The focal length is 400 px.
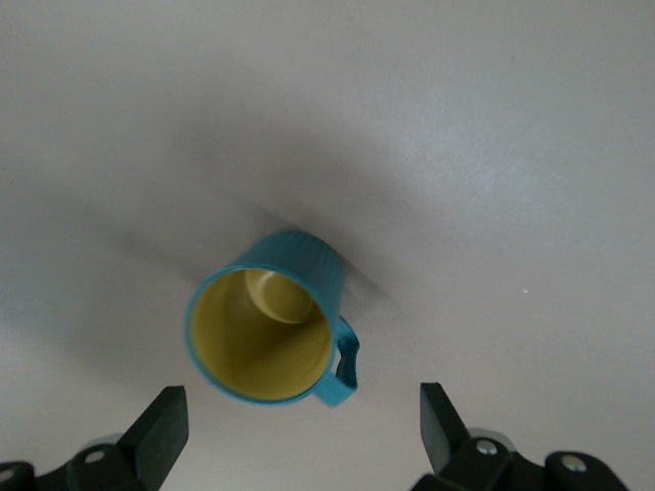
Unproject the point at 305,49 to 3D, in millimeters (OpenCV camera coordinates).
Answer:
(-16, -125, 249)

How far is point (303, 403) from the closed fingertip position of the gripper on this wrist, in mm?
168

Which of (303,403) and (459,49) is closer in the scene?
(459,49)

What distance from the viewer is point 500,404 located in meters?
0.30

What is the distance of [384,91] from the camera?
0.25 m

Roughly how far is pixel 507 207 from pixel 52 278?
34.7 cm

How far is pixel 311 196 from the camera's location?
0.27 m

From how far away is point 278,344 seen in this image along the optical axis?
26.9 centimetres

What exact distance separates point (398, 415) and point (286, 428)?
0.09m

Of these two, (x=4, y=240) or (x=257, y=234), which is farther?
(x=4, y=240)

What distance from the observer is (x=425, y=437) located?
14.1cm

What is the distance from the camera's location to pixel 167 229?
0.958ft

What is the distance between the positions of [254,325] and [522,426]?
21.7 centimetres

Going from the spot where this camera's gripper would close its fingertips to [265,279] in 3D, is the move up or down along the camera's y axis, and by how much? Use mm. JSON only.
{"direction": "up", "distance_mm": 36}

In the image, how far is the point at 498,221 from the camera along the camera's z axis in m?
0.26

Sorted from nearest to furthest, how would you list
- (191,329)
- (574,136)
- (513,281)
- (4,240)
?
(191,329) → (574,136) → (513,281) → (4,240)

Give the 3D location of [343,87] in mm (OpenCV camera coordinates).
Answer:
(8, -102, 252)

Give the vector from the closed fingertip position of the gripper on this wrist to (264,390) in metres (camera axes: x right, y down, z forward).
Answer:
(-0.026, 0.021, 0.060)

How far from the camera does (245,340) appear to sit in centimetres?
26.0

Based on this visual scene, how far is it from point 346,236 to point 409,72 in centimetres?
11.3

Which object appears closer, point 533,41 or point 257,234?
point 533,41

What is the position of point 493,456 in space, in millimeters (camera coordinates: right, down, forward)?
(41, 53, 99)

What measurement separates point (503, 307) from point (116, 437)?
13.29 inches

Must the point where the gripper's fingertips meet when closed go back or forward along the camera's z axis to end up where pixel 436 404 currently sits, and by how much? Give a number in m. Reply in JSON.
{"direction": "back", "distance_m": 0.035}

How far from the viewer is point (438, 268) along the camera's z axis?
0.28 meters

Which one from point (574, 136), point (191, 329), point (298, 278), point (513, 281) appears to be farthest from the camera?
point (513, 281)

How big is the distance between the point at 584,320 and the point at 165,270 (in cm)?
30.6
